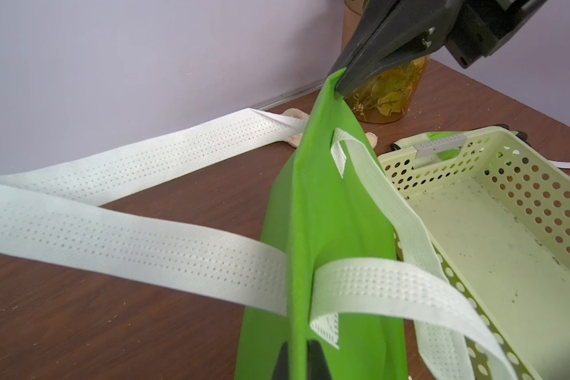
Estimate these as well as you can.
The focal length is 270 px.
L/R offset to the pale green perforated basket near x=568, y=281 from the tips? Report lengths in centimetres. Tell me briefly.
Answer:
Something like 33.2 cm right.
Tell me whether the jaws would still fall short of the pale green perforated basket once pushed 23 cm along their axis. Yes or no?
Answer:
no
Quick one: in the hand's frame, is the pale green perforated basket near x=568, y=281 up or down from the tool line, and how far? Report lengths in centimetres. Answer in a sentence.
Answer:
You'd move 15.0 cm down.
